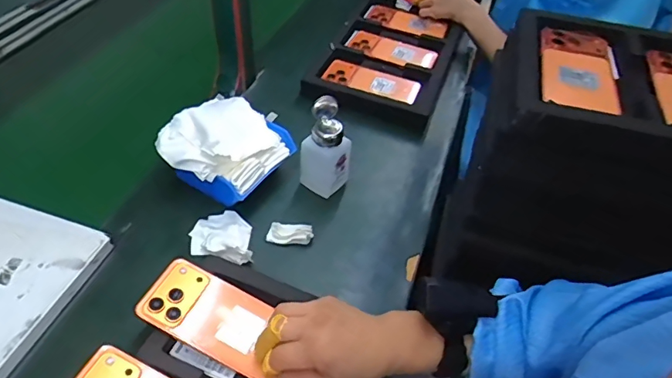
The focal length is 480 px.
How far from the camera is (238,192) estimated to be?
1.993ft

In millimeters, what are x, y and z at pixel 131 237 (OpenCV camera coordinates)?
(-251, 60, 596)

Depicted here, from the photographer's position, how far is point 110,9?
0.927 m

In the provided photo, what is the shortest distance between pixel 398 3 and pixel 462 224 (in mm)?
666

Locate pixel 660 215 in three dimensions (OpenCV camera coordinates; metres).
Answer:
(0.310, 0.025, 0.463)

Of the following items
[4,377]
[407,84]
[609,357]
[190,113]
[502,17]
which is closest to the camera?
[609,357]

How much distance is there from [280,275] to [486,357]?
0.257m

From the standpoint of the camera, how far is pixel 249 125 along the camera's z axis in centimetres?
65.3

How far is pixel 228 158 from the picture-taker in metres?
0.592

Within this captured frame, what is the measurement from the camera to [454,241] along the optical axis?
0.625 meters

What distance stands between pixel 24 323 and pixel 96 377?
125 mm

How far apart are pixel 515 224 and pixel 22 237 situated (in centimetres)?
57.9

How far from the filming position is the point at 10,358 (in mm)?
475

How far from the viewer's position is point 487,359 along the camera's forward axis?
442 mm

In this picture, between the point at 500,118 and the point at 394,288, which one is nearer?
the point at 500,118

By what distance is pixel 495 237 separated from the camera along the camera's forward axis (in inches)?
23.27

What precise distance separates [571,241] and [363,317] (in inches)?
10.18

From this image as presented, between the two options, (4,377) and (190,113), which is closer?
(4,377)

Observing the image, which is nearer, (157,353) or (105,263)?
(157,353)

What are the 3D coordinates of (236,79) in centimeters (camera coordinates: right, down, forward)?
(-16.3, -18.1, 79.8)

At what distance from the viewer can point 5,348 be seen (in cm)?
47.9

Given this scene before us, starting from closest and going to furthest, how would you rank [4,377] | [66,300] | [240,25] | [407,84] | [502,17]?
[4,377] < [66,300] < [240,25] < [407,84] < [502,17]

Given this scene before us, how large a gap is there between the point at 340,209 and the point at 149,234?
24.8 centimetres
